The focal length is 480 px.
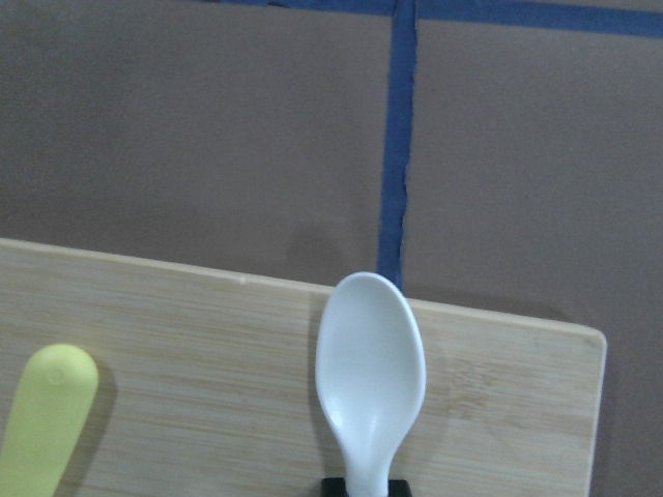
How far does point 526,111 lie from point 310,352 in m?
0.116

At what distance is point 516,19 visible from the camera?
0.177 metres

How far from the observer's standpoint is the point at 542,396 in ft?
0.510

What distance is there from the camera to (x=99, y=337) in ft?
0.512

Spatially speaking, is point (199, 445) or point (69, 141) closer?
point (199, 445)

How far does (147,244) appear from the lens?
0.174 m

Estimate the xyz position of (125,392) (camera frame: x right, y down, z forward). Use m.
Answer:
(-0.066, 0.046, 0.155)

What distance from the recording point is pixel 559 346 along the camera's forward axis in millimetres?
156

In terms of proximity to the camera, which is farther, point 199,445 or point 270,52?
point 270,52

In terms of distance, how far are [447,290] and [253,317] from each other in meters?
0.069

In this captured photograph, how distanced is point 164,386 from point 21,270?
61 millimetres

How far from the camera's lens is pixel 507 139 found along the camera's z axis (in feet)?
0.574

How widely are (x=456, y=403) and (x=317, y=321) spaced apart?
5.2cm

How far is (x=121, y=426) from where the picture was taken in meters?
0.154

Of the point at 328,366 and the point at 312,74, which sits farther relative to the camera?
the point at 312,74

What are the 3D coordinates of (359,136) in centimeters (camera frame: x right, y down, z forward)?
(1.0, -4.2, 17.6)

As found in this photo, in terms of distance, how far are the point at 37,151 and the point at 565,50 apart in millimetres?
197

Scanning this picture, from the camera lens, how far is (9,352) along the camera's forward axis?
15.6cm

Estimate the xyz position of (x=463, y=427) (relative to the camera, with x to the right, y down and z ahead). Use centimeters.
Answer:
(4.2, 5.7, 15.5)

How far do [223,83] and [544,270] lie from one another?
0.135m

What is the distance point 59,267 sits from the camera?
15.8 centimetres
